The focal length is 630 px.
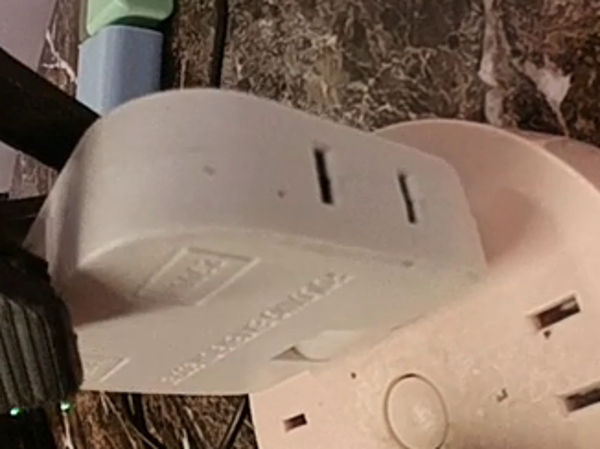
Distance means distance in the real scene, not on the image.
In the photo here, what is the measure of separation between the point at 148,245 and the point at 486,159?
0.174 ft

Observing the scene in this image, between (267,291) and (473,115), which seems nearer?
(267,291)

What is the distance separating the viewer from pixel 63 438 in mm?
370

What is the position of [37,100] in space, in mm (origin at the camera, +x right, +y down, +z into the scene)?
(-38, -17, 85)

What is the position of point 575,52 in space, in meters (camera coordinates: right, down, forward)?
(0.051, -0.032, 0.107)

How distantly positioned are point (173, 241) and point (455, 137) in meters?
0.052

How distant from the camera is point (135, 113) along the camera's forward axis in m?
0.069

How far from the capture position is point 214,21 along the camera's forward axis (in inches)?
8.42

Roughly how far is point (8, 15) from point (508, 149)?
431 millimetres

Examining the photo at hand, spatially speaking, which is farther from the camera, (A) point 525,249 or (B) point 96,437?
(B) point 96,437

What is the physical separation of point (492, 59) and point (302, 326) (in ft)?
0.230

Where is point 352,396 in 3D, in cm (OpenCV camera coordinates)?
(0.9, 3.2, 11.3)

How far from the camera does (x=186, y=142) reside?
0.219 ft

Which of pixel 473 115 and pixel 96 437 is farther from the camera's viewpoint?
pixel 96 437

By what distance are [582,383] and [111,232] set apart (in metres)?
0.063

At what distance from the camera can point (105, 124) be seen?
7.0 cm

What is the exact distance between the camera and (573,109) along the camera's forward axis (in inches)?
4.27

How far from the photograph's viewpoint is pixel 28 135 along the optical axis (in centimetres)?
8.8

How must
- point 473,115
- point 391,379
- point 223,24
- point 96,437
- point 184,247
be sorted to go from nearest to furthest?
point 184,247
point 391,379
point 473,115
point 223,24
point 96,437

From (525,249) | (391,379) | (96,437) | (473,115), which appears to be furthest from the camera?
(96,437)

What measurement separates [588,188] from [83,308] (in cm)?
6.6

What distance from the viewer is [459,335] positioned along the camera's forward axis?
94mm

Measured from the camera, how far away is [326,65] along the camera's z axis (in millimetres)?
165
